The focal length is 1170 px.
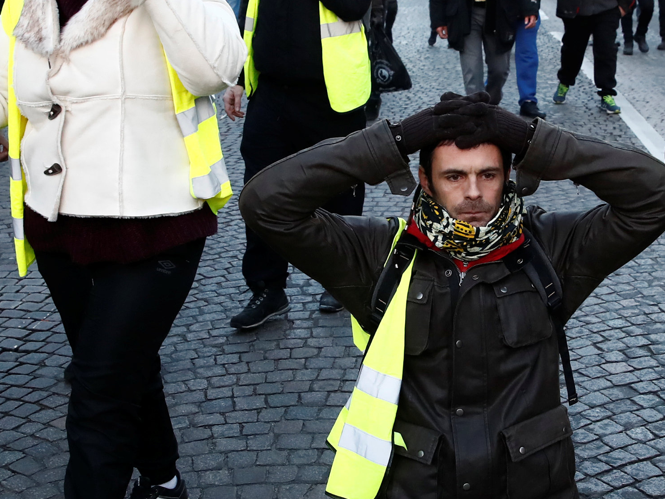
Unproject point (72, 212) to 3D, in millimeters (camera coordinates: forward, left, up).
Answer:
(3251, 698, 101)

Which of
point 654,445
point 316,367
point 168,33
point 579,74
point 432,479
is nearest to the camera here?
point 432,479

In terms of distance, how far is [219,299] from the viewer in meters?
5.96

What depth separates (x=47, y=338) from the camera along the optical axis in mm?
5523

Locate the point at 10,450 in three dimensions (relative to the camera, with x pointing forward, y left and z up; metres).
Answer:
(4.33, 1.14, -0.72)

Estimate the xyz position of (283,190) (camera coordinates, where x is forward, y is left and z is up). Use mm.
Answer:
(2668, 109, 133)

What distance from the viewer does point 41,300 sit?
6.07 metres

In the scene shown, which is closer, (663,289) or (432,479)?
(432,479)

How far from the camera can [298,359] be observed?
5.08 metres

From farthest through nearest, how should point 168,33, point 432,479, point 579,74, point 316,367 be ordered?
point 579,74 > point 316,367 > point 168,33 > point 432,479

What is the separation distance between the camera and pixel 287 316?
564 centimetres

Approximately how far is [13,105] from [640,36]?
44.9ft

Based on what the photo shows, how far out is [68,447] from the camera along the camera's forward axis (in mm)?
3999

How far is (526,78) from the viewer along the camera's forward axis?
1047cm

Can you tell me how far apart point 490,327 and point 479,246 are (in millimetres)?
186

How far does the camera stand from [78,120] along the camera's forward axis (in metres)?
3.28

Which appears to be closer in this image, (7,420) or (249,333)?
(7,420)

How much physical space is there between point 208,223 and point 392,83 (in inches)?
135

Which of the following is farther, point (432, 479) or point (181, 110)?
point (181, 110)

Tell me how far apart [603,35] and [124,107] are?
820 centimetres

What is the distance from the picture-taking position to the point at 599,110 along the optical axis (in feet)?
35.8

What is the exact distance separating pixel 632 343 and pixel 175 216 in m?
2.52

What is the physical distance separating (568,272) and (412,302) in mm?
405
